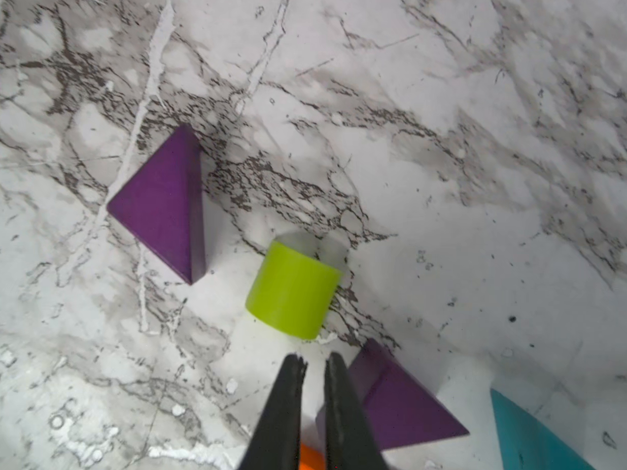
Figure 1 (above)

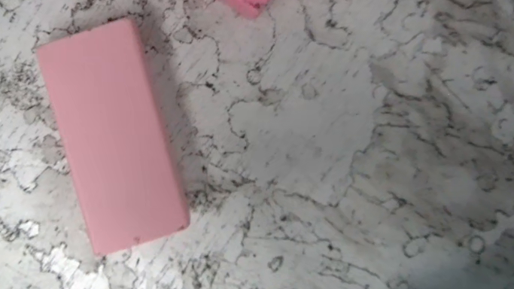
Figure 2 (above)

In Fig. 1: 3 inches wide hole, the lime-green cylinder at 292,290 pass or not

yes

